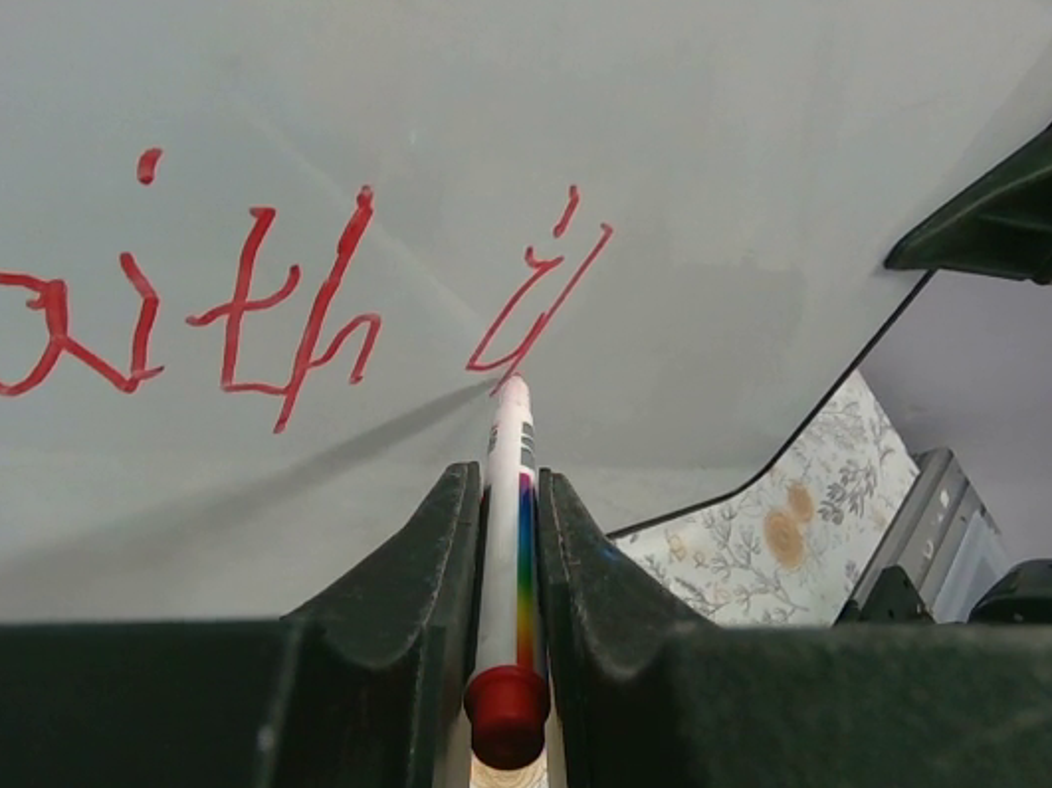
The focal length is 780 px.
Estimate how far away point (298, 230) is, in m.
0.146
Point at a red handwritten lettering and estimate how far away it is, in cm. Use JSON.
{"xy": [535, 262], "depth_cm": 18.9}
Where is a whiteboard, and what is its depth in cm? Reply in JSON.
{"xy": [230, 149], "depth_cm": 12.7}
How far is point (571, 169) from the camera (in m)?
0.173
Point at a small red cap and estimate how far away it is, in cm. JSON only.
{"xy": [508, 697], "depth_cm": 9.0}
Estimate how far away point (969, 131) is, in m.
0.258
